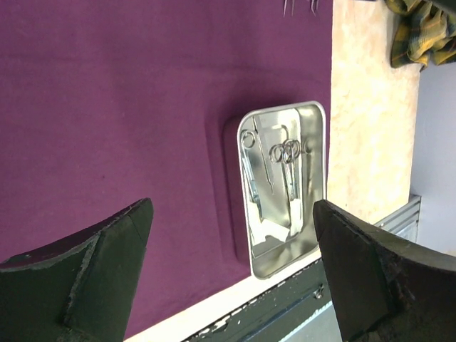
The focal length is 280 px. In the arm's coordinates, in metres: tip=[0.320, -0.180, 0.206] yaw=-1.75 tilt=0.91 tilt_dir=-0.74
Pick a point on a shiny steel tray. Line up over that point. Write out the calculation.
Shiny steel tray: at (281, 139)
Where the gripper would land: (138, 169)
Offset right in the picture ≈ 0.215 m
Offset up in the picture ≈ 0.030 m
Picture right, in the arm's axes = (cos(yaw), sin(yaw)) = (cos(-1.75), sin(-1.75)) = (-0.178, -0.984)
Picture up, in the arm's axes = (-sin(yaw), cos(yaw)) = (0.984, -0.178)
Move = offset right · picture right + offset up · picture up = 0.215 · (-0.178, -0.984) + 0.030 · (0.984, -0.178) = (-0.009, -0.217) m
Goal = tip + move = (0.320, -0.180) + (-0.009, -0.217) = (0.311, -0.397) m
Distance to move = √((-0.009)² + (-0.217)²) = 0.217 m
Lined up before the move (within 0.02 m)? 0.217 ≥ 0.02, so no
